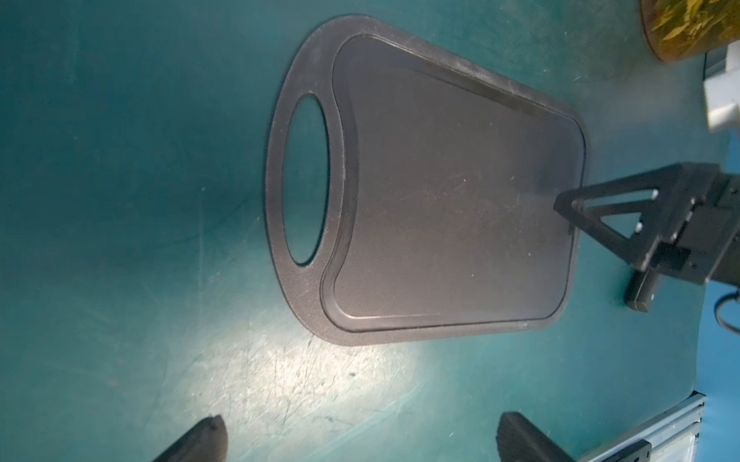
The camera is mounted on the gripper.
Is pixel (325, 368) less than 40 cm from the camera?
yes

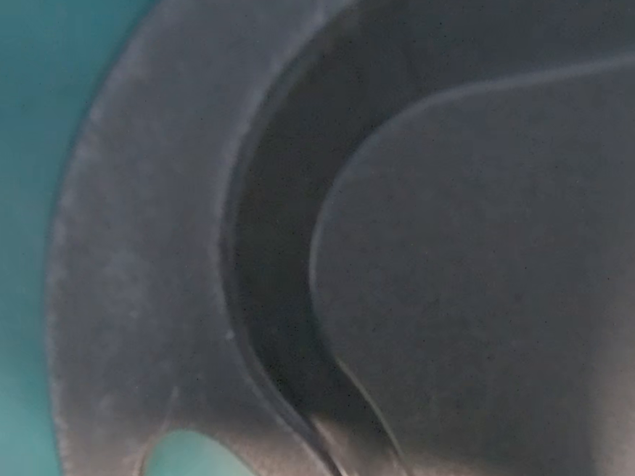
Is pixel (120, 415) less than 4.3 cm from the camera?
no

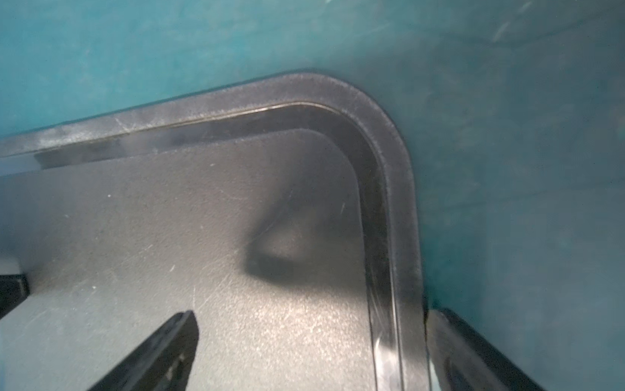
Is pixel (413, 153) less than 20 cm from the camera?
yes

